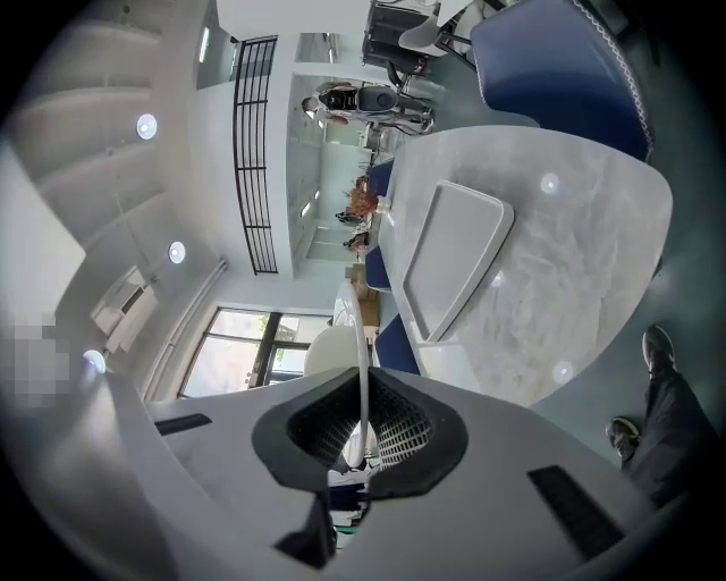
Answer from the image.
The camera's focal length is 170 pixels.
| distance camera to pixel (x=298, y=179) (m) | 4.12 |
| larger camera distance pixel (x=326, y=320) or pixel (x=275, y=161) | pixel (x=326, y=320) |
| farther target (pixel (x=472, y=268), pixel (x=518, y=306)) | pixel (x=472, y=268) |
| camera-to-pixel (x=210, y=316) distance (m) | 3.67 |
